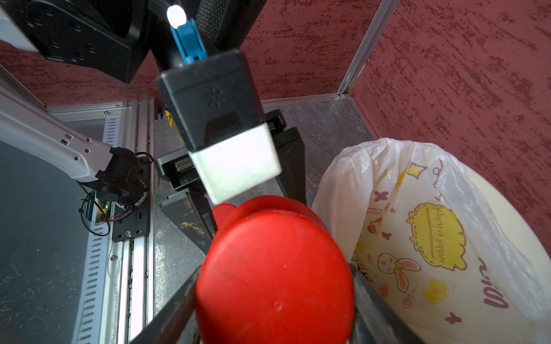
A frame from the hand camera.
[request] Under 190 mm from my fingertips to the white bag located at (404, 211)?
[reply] no
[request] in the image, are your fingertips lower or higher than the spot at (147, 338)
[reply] higher
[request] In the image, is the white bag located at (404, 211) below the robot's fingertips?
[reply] no
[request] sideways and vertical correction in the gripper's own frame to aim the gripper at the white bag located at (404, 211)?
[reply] 205 mm to the right / 103 mm down
